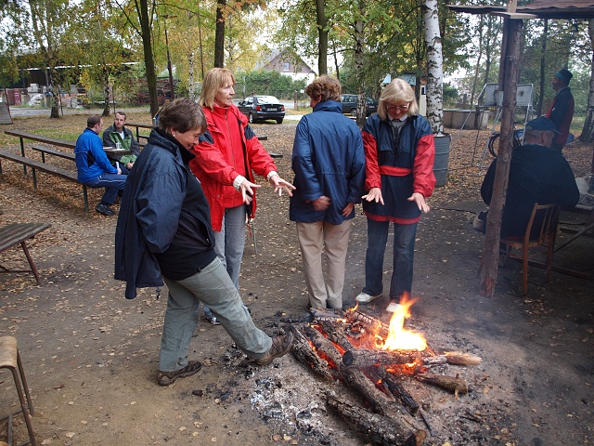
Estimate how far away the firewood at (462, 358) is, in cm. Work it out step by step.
Endpoints: (445, 356), (481, 361)
True size ≈ 26.0 cm
Apparent size = sqrt((481 - 445)^2 + (361 - 356)^2) = 36 px
Focal length ≈ 500 px
Depth = focal length * true size / apparent size = 500 * 26.0 / 36 = 361.1 cm
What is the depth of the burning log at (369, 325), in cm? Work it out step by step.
Endpoints: (345, 312), (388, 332)
True size ≈ 37.2 cm
Apparent size = sqrt((388 - 345)^2 + (332 - 312)^2) = 47 px
Depth = focal length * true size / apparent size = 500 * 37.2 / 47 = 395.7 cm
